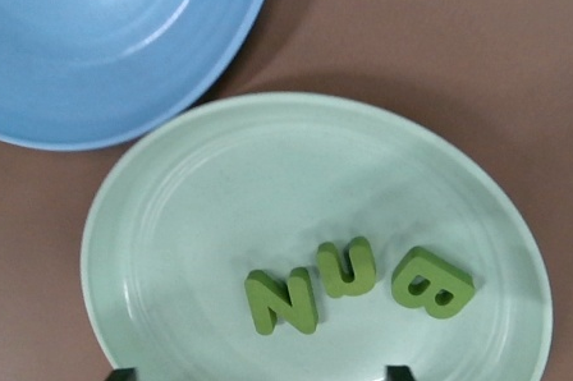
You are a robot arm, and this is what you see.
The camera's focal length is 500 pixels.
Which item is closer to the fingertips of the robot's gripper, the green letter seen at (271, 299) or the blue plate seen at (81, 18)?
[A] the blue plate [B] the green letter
[B]

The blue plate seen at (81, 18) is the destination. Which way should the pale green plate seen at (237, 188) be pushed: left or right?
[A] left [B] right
[A]

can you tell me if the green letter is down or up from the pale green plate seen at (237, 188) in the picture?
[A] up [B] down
[B]

